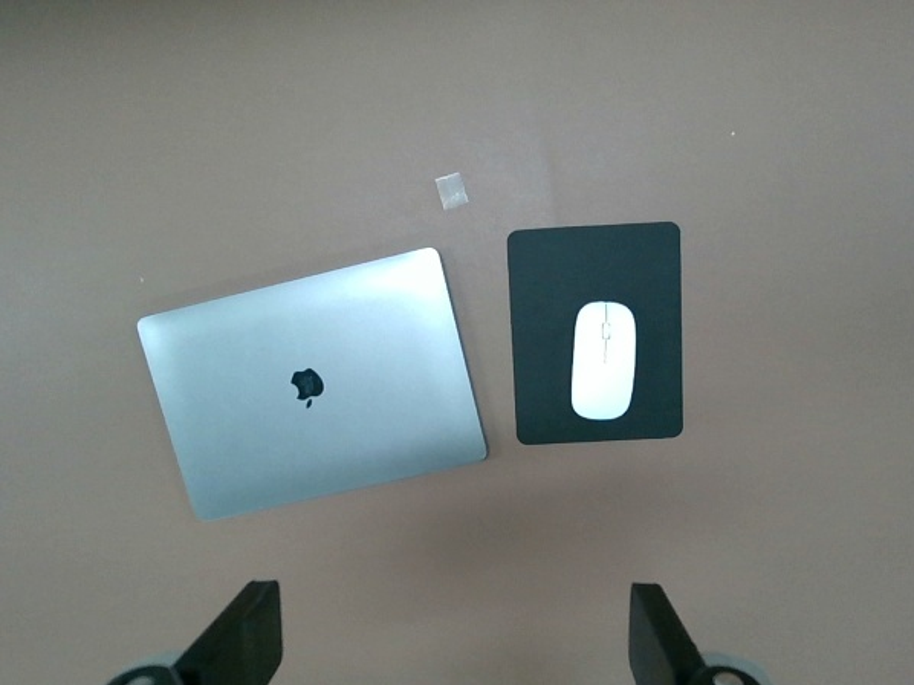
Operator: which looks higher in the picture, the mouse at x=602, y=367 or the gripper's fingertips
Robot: The mouse at x=602, y=367
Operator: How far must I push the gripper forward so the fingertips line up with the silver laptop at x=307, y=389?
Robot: ~409 mm
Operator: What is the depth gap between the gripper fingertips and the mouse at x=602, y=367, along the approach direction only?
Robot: ~409 mm
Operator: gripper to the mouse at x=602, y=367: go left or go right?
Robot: Right
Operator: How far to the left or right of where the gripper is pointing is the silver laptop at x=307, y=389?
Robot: Left by 170 mm
